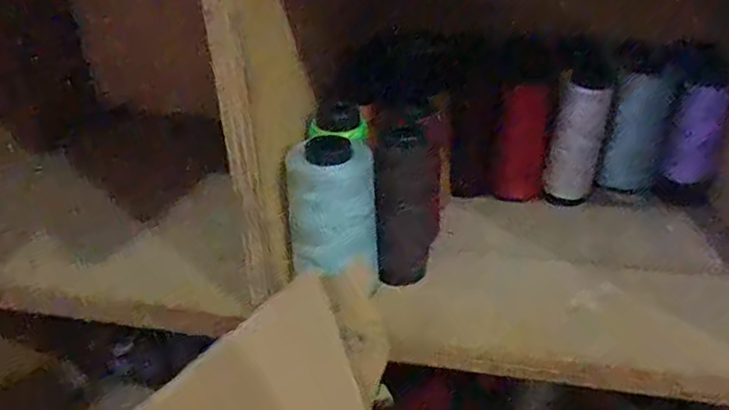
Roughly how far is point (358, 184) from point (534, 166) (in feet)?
0.697

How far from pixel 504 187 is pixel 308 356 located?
25.4 centimetres

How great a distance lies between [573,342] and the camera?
394mm

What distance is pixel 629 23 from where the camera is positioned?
37.1 cm

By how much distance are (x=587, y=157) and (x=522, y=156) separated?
5.5 cm

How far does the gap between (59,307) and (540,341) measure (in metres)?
0.343

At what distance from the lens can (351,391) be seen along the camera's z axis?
1.249 ft

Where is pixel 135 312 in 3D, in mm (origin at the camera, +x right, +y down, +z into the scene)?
(-164, 77, 415)

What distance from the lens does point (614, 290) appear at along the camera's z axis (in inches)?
15.67

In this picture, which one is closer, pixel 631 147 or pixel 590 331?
pixel 590 331

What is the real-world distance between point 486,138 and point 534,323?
177 millimetres

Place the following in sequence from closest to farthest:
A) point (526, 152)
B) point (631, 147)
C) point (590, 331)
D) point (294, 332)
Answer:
1. point (294, 332)
2. point (590, 331)
3. point (631, 147)
4. point (526, 152)

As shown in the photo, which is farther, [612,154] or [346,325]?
[612,154]

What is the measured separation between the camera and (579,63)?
441mm

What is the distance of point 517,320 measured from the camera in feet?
1.351

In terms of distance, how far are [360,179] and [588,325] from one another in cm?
18.4

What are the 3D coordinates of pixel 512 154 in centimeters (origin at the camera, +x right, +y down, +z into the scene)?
(13.1, -4.5, 51.4)

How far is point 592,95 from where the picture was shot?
0.443m

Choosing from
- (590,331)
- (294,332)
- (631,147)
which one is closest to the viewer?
(294,332)

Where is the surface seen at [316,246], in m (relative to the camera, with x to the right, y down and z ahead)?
(-0.030, 0.026, 0.365)

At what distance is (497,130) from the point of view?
51.0 centimetres

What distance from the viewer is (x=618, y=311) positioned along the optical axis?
39.3cm

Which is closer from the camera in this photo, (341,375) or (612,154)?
(341,375)
